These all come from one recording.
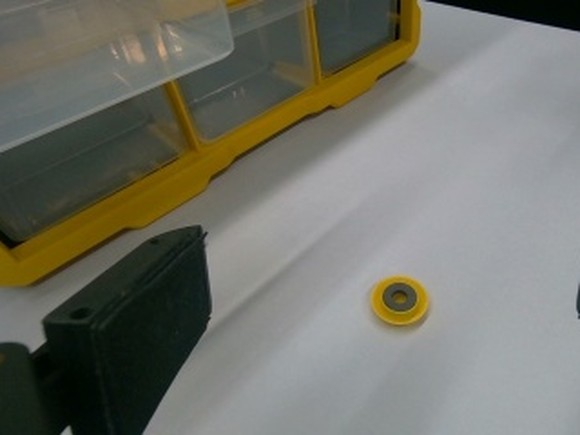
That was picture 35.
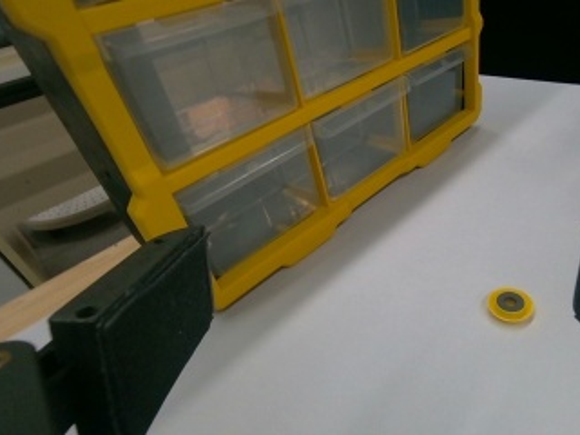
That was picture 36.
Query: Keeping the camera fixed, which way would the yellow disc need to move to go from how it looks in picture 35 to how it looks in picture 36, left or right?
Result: Right.
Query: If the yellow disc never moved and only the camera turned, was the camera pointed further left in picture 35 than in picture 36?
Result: No.
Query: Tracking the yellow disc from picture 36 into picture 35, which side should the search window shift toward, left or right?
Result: Left.
